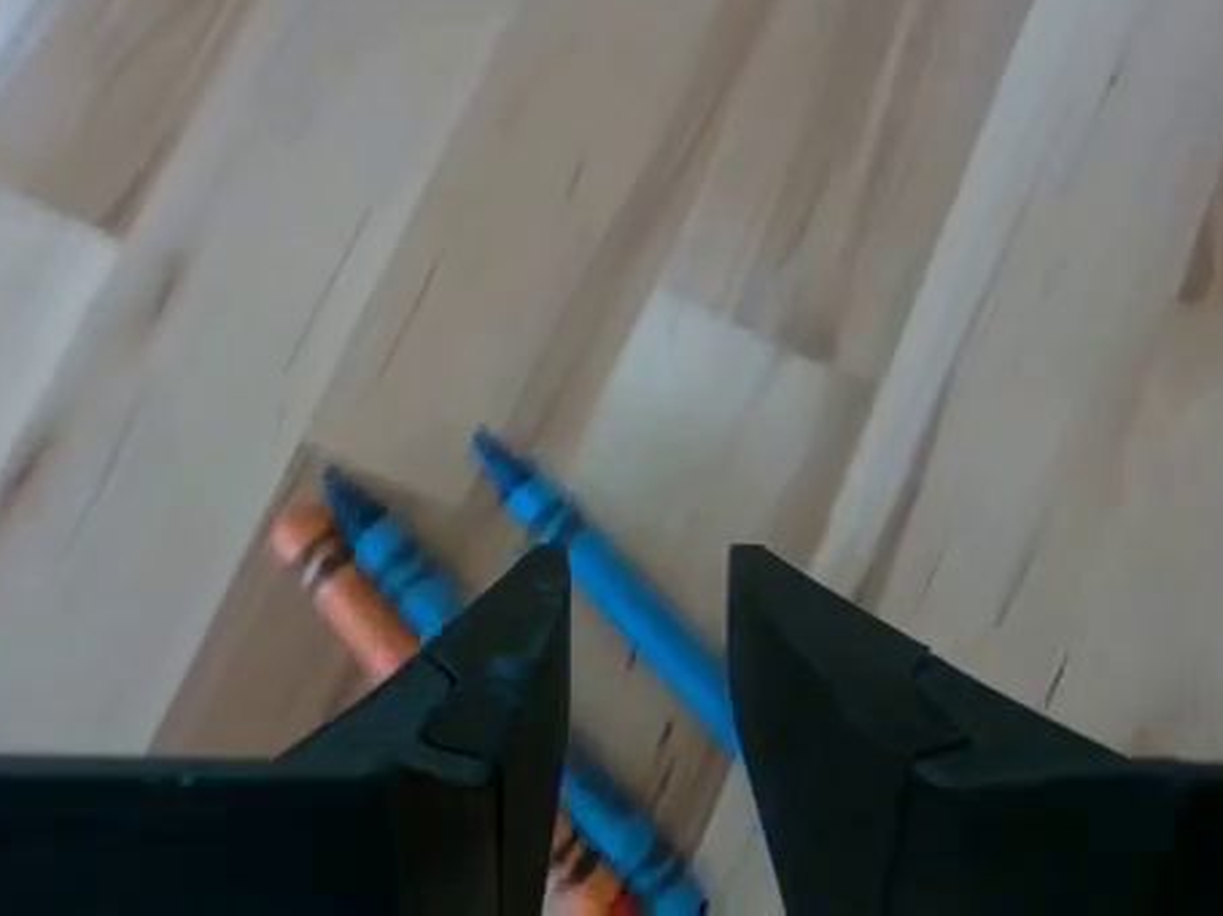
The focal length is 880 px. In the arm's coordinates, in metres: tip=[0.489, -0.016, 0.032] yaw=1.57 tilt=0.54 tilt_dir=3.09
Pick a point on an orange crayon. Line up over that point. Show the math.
Orange crayon: at (327, 580)
Spot straight below the gripper: (634, 595)
Gap right in the image ≈ -0.049 m
Gap up in the image ≈ 0.003 m
Image right, in the arm's axes = (cos(yaw), sin(yaw)) = (cos(1.57), sin(1.57)) = (0.001, 1.000)
Image up, in the arm's axes = (-sin(yaw), cos(yaw)) = (-1.000, 0.001)
Move = gap right · image right + gap up · image up = -0.049 · (0.001, 1.000) + 0.003 · (-1.000, 0.001) = (-0.003, -0.049) m
New position = tip + move = (0.489, -0.016) + (-0.003, -0.049) = (0.486, -0.065) m
Distance to move = √((-0.003)² + (-0.049)²) = 0.049 m
Already lined up (within 0.02 m)? 0.049 ≥ 0.02, so no
